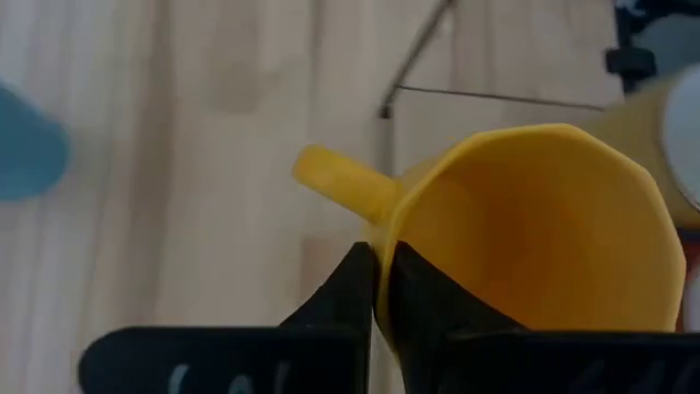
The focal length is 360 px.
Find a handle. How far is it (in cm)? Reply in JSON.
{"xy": [331, 174], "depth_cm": 10.3}
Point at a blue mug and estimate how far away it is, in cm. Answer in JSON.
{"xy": [33, 136], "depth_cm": 23.5}
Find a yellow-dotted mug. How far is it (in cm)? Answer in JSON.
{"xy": [531, 212], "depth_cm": 13.8}
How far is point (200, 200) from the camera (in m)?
0.290
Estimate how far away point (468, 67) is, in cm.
35.2
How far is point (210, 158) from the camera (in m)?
0.296
